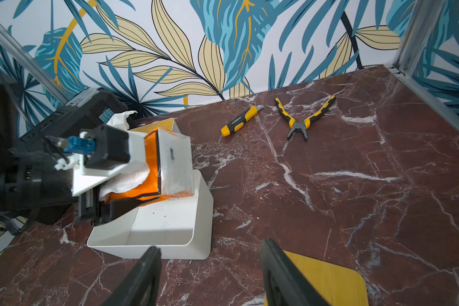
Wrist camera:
<question>Would a move to the left bring the gripper in line with the white box at pixel (172, 224)? Yes or no?</question>
<answer>yes</answer>
<question>Tell me whether the jaws would still fall short of the white box at pixel (172, 224) once pushed 5 inches along their axis. Yes or no?</question>
<answer>yes</answer>
